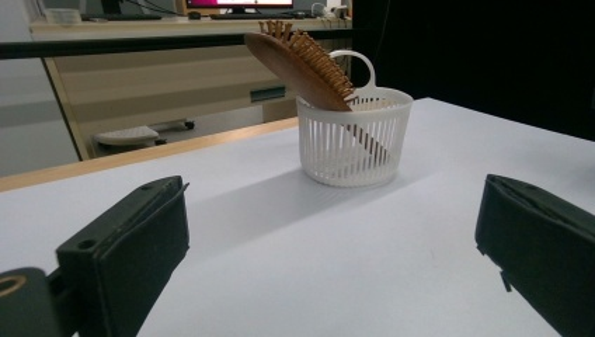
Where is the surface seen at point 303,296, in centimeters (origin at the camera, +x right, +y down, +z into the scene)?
(0.4, 9.5, 22.4)

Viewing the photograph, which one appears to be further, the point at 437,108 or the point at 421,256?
the point at 437,108

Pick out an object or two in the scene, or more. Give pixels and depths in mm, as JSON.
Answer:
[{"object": "small white slatted basket", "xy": [355, 138], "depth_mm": 323}, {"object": "brown wooden hairbrush", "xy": [302, 62], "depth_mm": 265}]

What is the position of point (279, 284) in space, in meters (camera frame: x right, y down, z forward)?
(-0.014, 0.089, 0.235)

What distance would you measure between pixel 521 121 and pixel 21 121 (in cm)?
195.1

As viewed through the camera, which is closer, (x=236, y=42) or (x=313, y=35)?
(x=236, y=42)

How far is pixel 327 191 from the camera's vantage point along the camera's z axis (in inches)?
13.92

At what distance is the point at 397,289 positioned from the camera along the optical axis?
231 millimetres

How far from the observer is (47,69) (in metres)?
1.097

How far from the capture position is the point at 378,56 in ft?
4.858

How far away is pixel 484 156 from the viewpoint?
44.1 cm

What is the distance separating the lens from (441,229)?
294 mm

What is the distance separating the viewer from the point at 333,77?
0.288 metres

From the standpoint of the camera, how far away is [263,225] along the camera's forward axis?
11.78 inches

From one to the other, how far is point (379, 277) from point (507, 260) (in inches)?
6.85

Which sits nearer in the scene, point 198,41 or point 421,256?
point 421,256

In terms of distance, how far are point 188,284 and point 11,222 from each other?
0.213 m

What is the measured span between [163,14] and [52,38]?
0.667 m
